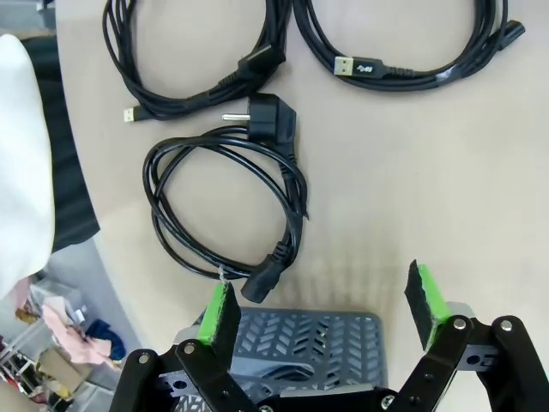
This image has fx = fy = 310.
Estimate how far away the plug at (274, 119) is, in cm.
22.6
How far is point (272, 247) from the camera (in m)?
0.288
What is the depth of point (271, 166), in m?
0.256
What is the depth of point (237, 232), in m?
0.291
